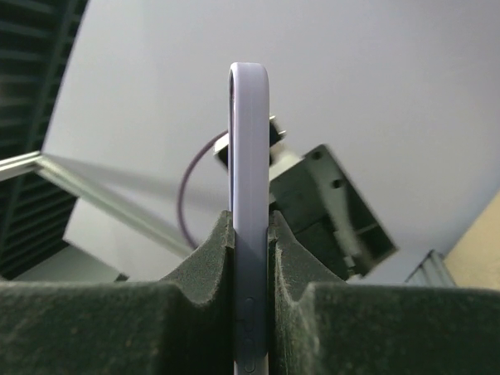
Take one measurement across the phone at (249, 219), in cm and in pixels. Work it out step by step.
True size ~ 1.1 cm
Edges: (233, 219), (268, 219)
Size in the image = 268 - 233 = 35 px
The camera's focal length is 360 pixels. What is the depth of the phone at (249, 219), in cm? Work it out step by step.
Depth = focal length * true size / size in the image = 360 * 1.1 / 35 = 11.3 cm
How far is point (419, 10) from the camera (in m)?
0.634
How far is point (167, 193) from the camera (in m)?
0.863
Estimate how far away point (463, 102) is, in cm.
65.9
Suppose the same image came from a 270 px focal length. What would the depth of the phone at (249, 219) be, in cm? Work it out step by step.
Depth = focal length * true size / size in the image = 270 * 1.1 / 35 = 8.5 cm
